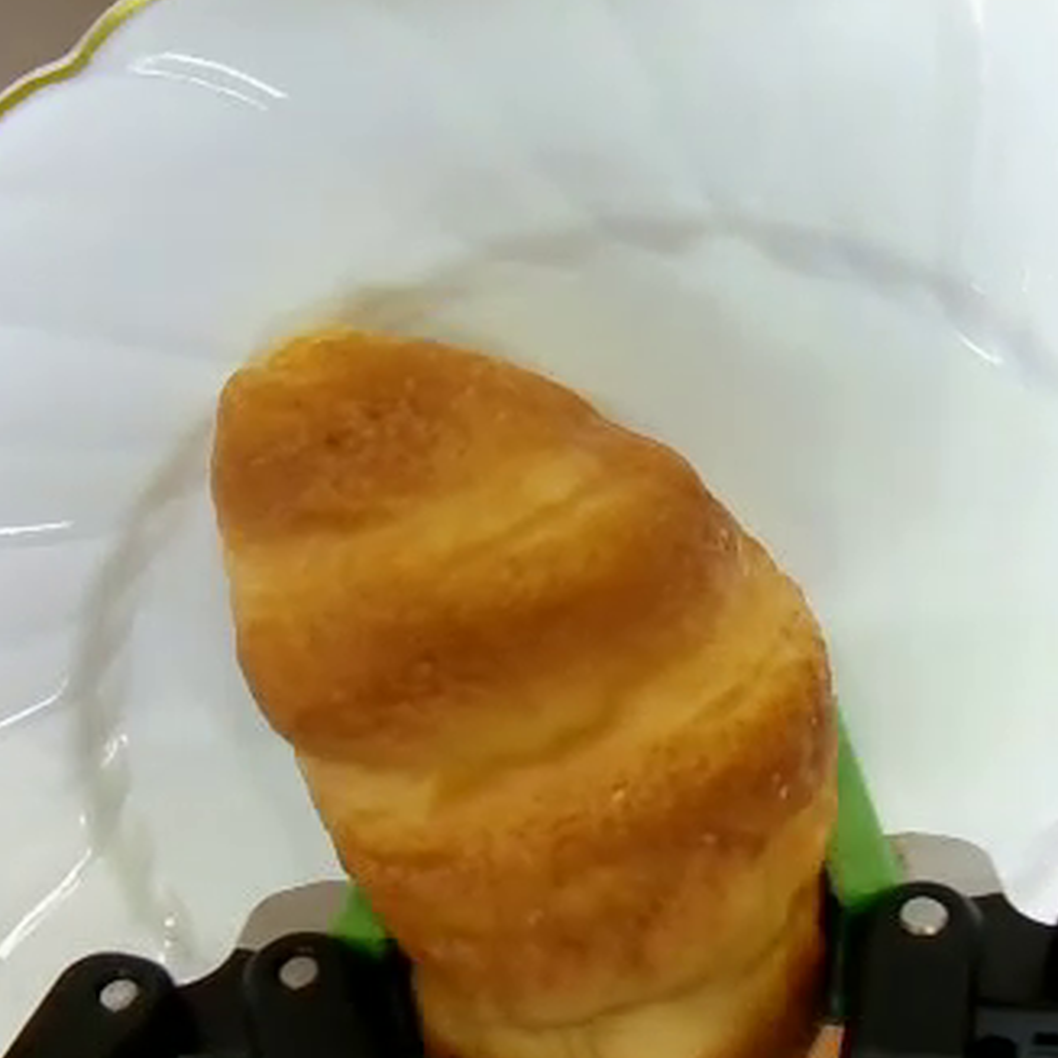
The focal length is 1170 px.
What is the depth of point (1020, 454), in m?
0.13
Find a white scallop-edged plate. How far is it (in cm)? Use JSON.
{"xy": [1046, 318], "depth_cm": 12.3}
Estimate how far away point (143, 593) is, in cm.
12.9
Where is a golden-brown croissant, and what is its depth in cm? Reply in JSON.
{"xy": [545, 774], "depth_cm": 10.3}
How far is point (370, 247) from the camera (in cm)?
11.3
